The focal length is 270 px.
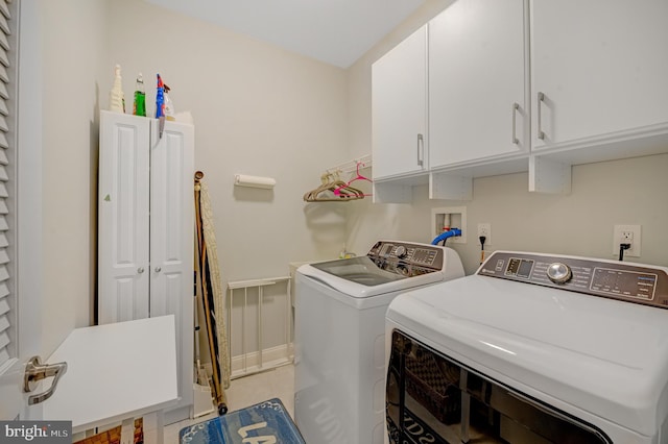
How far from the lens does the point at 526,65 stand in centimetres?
104

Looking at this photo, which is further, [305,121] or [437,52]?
[305,121]

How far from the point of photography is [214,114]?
2.22 meters

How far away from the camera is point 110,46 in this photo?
1852mm

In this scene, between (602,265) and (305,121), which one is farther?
(305,121)

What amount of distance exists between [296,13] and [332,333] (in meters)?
2.23

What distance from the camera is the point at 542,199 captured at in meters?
1.33

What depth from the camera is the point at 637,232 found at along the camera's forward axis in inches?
41.6

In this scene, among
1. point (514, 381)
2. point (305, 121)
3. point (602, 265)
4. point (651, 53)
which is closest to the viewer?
point (514, 381)

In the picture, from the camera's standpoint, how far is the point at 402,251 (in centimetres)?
177

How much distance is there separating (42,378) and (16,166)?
1.74ft

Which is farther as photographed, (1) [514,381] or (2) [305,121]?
(2) [305,121]

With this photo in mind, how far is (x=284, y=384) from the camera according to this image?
2.21 metres

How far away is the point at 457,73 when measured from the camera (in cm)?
129

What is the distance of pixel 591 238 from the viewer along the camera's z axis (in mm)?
1175

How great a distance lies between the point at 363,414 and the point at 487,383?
66 cm

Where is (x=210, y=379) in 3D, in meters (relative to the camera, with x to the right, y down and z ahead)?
(-0.92, 1.17, 2.02)

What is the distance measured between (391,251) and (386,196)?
1.27 feet

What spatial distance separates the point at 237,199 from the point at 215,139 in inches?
20.3

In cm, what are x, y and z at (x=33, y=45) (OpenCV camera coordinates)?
(-78, -46, 71)

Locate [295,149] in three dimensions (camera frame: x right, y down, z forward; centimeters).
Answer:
(-36, -69, 259)

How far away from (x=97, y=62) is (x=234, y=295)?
5.99 feet

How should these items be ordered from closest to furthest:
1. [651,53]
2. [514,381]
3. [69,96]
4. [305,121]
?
[514,381] < [651,53] < [69,96] < [305,121]
